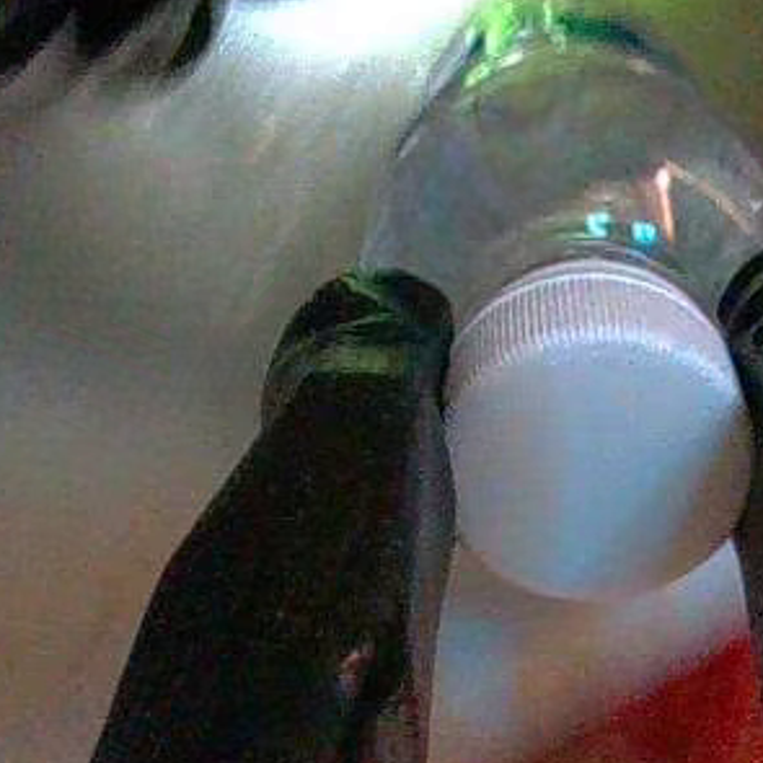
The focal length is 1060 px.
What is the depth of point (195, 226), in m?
0.256
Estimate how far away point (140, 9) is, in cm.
27.2
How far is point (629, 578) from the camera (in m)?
0.092
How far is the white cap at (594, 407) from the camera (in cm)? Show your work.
True size ≈ 3.0 cm
Opposite edges: (578, 263), (617, 597)
Apparent size = √((617 − 578)² + (597 − 263)²) = 336 px
Depth = focal length × true size / apparent size = 1060 × 3.0 / 336 = 9.5 cm
